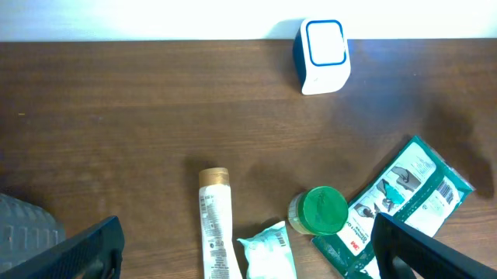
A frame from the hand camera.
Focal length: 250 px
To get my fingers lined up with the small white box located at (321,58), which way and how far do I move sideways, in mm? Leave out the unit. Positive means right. 132
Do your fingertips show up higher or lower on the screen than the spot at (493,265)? Higher.
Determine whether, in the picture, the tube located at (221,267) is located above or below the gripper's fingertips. Below.
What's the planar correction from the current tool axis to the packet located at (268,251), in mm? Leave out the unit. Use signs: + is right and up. [27, -234]
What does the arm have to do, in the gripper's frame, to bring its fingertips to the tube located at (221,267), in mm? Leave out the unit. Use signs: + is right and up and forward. [-39, -241, 165]
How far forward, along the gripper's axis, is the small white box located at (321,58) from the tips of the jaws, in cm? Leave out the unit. 41.0
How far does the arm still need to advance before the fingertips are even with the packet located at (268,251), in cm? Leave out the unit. 18.6
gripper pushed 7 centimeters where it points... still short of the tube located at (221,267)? Yep.
